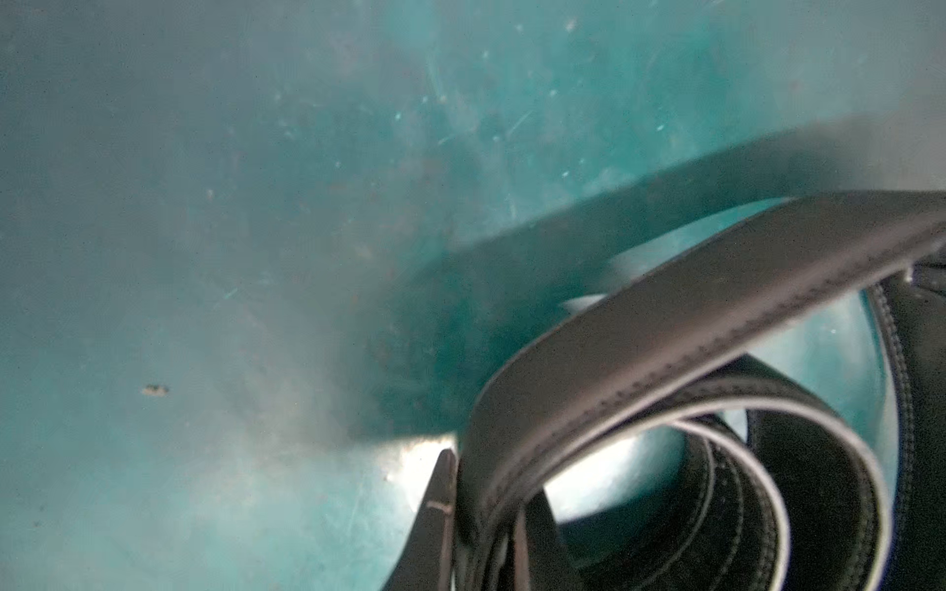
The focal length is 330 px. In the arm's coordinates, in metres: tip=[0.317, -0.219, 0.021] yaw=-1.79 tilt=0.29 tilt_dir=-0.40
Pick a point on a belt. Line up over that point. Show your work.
Belt: pixel (783, 515)
Spot straight below the gripper: (469, 475)
Offset right in the image ~ 0.090 m
Offset up in the image ~ -0.011 m
Image right, in the arm's axes = (cos(yaw), sin(yaw)) = (cos(-1.79), sin(-1.79)) = (-0.217, -0.976)
Image up, in the arm's axes = (-sin(yaw), cos(yaw)) = (0.976, -0.217)
Move = offset right * image right + offset up * image up = 0.090 * (-0.217, -0.976) + (-0.011) * (0.976, -0.217) = (-0.030, -0.085) m
Goal = tip + move = (0.317, -0.219) + (-0.030, -0.085) = (0.287, -0.304) m
Distance to move = sqrt((-0.030)**2 + (-0.085)**2) = 0.090 m
Lined up before moving (within 0.02 m)? 0.090 >= 0.02, so no
